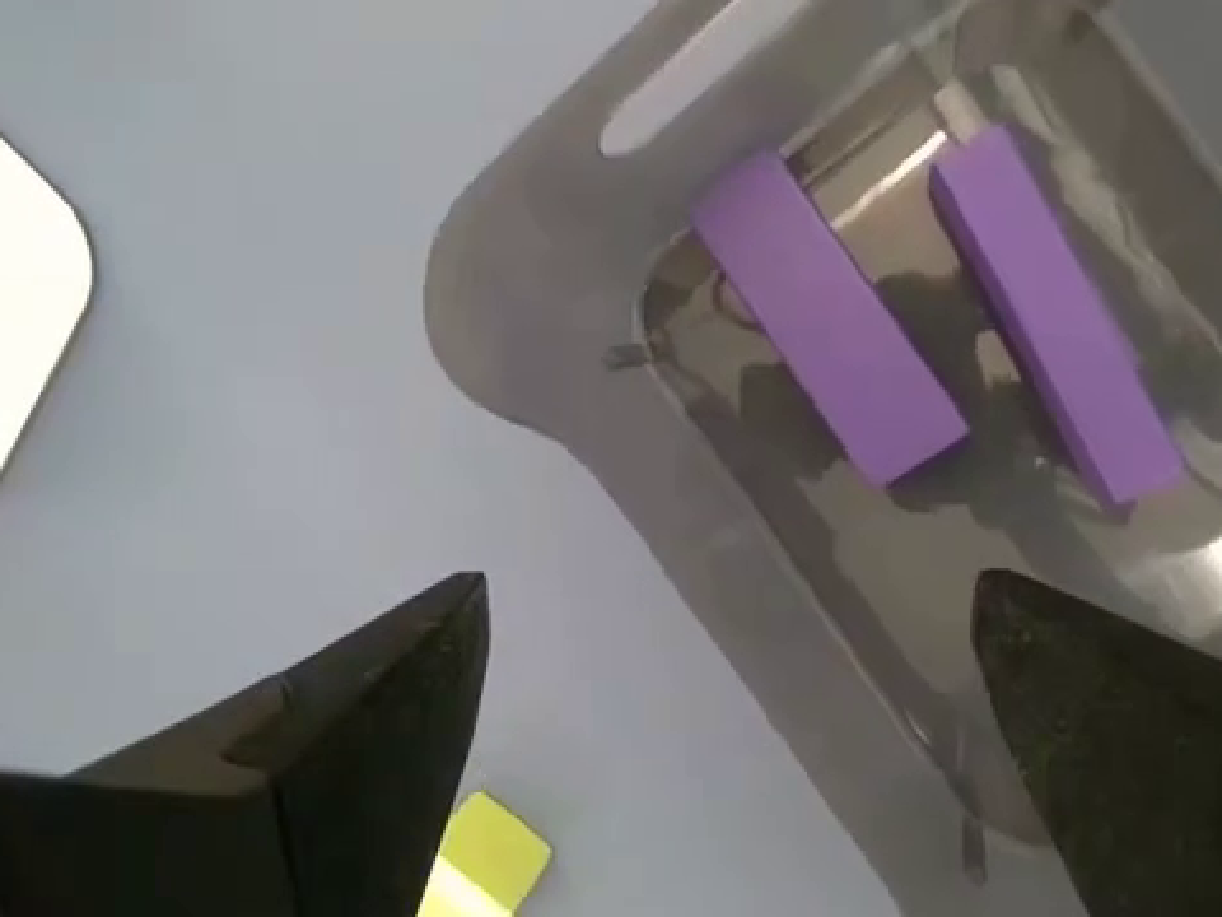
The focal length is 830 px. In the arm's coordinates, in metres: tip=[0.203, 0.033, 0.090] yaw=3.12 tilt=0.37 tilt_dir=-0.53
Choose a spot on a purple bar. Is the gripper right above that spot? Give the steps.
Purple bar: at (856, 365)
Where the gripper would land: (823, 467)
Offset right in the picture ≈ 0.008 m
Offset up in the picture ≈ 0.026 m
Picture right, in the arm's axes = (cos(yaw), sin(yaw)) = (cos(3.12), sin(3.12)) = (-1.000, 0.022)
Picture up, in the arm's axes = (-sin(yaw), cos(yaw)) = (-0.022, -1.000)
Move = offset right * picture right + offset up * picture up = 0.008 * (-1.000, 0.022) + 0.026 * (-0.022, -1.000) = (-0.009, -0.026) m
Target = tip + move = (0.203, 0.033) + (-0.009, -0.026) = (0.194, 0.007) m
Length of the move = sqrt((-0.009)^2 + (-0.026)^2) = 0.028 m
Lined up (within 0.02 m)? 0.028 >= 0.02, so no
